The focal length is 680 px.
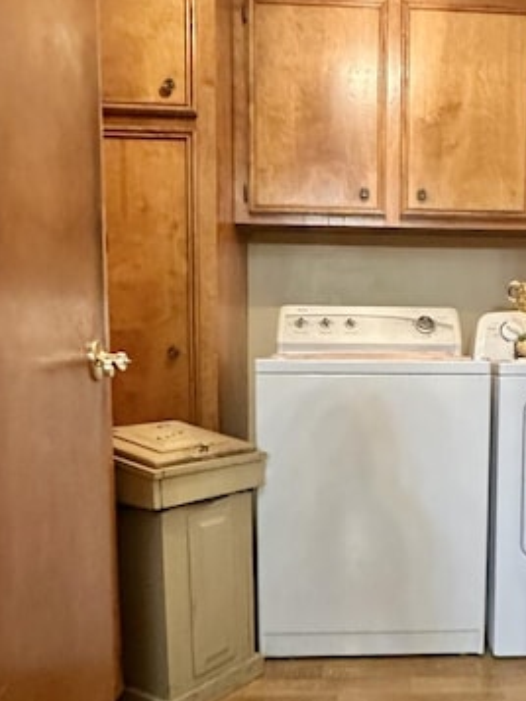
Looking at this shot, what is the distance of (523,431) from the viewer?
189 cm

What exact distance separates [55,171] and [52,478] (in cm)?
42

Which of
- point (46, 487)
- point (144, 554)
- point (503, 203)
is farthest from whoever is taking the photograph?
point (503, 203)

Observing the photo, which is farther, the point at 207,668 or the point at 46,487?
the point at 207,668

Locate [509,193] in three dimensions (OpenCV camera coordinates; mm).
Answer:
(923, -569, 2454)

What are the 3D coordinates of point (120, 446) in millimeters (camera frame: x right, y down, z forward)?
(-337, 256, 1805)

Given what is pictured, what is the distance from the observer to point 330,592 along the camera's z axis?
2.00m

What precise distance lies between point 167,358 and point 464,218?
117 cm

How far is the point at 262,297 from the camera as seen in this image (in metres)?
2.87

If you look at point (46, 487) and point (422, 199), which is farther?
point (422, 199)

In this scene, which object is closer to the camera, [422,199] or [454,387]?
[454,387]

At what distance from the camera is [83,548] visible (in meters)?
1.11

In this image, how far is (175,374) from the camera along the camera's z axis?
226cm

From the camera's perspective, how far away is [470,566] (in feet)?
6.37

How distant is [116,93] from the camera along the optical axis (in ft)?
7.45

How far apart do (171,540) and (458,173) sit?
1.64m

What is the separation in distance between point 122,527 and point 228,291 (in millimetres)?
945

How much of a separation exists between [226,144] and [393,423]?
1148 millimetres

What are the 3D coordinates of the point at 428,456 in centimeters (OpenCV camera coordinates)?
(50, 32, 195)

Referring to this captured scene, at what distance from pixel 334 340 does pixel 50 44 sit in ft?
5.34

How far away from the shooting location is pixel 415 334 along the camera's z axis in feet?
8.32

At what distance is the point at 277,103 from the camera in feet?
8.39

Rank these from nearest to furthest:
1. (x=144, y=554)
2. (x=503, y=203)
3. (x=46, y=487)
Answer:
1. (x=46, y=487)
2. (x=144, y=554)
3. (x=503, y=203)
